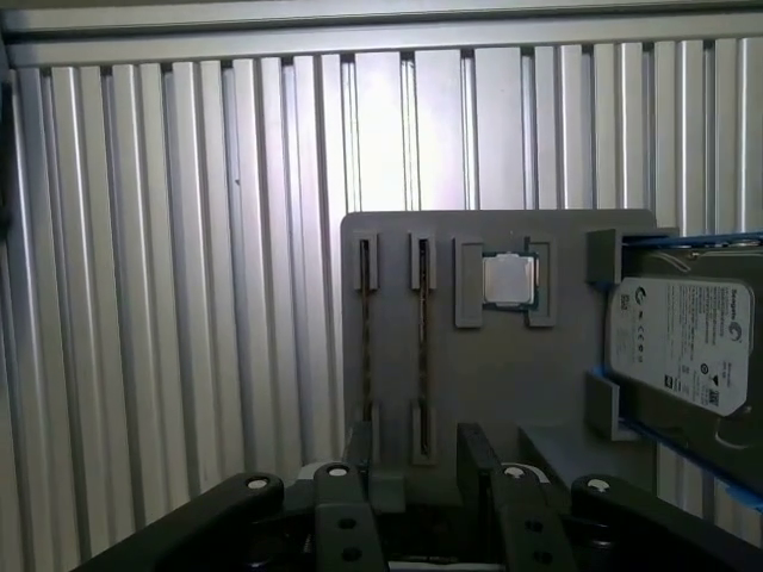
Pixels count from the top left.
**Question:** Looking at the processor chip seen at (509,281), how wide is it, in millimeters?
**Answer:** 32 mm

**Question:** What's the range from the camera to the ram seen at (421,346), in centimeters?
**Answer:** 30.7 cm

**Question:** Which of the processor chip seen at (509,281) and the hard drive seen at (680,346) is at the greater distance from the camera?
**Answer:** the processor chip

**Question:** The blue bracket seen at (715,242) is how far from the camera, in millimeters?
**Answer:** 209 mm

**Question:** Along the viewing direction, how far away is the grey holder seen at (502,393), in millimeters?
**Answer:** 311 mm

